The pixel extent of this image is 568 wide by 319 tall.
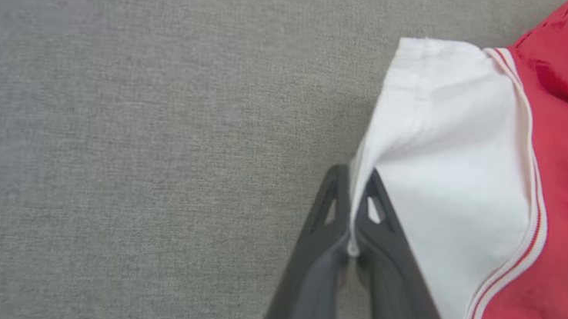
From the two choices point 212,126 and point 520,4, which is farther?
point 520,4

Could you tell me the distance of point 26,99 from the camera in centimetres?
20.3

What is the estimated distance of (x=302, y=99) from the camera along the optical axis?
23.0 cm

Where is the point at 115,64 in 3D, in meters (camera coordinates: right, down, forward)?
(-0.091, -0.052, 0.217)

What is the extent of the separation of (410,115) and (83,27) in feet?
0.613

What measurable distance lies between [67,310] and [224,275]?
6.9 centimetres

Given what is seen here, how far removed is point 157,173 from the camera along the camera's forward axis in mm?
203

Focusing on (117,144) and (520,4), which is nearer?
(117,144)

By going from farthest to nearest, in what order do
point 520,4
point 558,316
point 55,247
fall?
point 520,4 → point 558,316 → point 55,247

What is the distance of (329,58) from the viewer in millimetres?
243

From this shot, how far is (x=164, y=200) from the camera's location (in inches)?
7.88

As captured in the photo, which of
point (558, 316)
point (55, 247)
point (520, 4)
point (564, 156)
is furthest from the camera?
point (520, 4)

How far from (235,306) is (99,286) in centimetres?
6.3

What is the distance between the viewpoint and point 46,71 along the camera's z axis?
0.688ft

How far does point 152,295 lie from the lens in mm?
189

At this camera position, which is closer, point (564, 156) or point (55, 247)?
point (55, 247)

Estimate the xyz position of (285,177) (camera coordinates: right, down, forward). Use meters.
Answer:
(0.001, 0.010, 0.214)

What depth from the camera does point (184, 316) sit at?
18.9cm

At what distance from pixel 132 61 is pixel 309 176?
0.117 metres

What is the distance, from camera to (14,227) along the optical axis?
0.187 meters

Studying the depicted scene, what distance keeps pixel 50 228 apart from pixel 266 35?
0.156 meters

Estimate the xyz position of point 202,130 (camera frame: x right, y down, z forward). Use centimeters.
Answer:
(-4.4, -1.6, 21.4)
